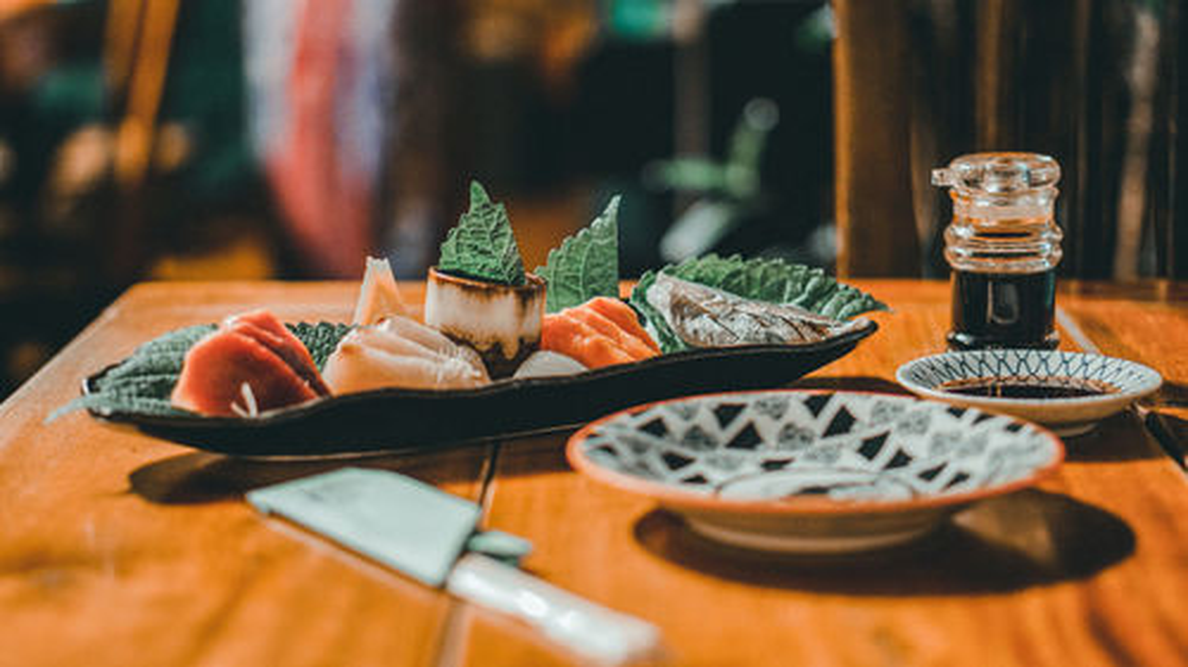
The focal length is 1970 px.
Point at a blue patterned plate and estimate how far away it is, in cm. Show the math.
Pixel: (813, 466)
Edges: (571, 461), (1056, 466)
Span in the image = √((1056 - 571)² + (466 - 461)²) = 485 px
True span ≈ 17.7 cm
Distance from the camera = focal length · true span / span in the image = 1970 · 17.7 / 485 = 71.9 cm
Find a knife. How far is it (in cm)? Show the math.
Pixel: (452, 554)
Edges: (253, 492), (656, 653)
Span in the image = √((656 - 253)² + (653 - 492)²) = 434 px
True span ≈ 14.7 cm
Distance from the camera = focal length · true span / span in the image = 1970 · 14.7 / 434 = 66.7 cm
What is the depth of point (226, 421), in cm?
75.0
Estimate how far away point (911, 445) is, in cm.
73.4
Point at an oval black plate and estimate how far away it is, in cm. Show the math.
Pixel: (490, 407)
Edges: (98, 414), (875, 328)
Span in the image = √((875 - 98)² + (414 - 328)²) = 782 px
True span ≈ 31.4 cm
Distance from the camera = focal length · true span / span in the image = 1970 · 31.4 / 782 = 79.1 cm
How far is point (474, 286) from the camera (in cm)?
83.2
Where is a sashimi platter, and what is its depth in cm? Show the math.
Pixel: (481, 347)
Edges: (60, 411), (873, 297)
Span in the image = √((873 - 60)² + (411 - 297)²) = 821 px
True span ≈ 34.7 cm
Distance from the camera = focal length · true span / span in the image = 1970 · 34.7 / 821 = 83.3 cm
